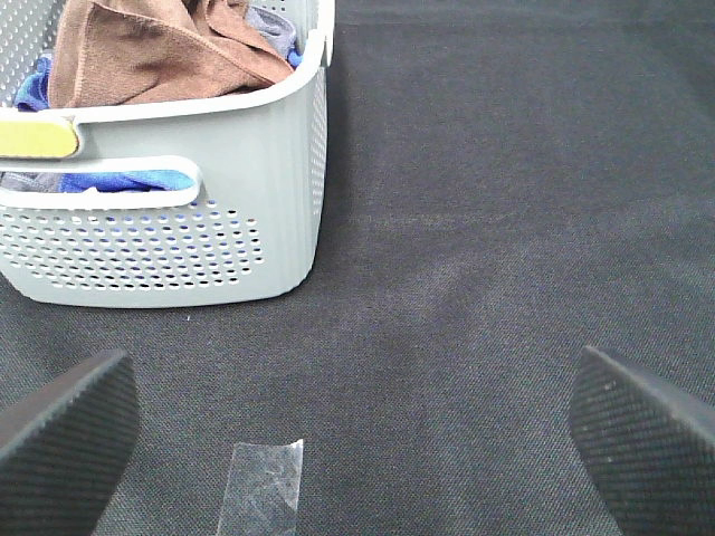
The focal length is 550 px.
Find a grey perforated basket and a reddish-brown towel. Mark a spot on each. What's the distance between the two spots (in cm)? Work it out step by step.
Grey perforated basket: pixel (202, 247), depth ≈ 35.8 cm
Reddish-brown towel: pixel (158, 50), depth ≈ 44.5 cm
Gap in the image plane ≈ 16.8 cm
Depth gap = 44.5 - 35.8 = 8.7 cm
Distance = √(gap in the image plane² + depth gap²) = √(16.8² + 8.7²) = 18.9 cm
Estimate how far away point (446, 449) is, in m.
0.353
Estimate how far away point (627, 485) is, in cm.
10.1
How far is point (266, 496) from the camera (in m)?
0.335
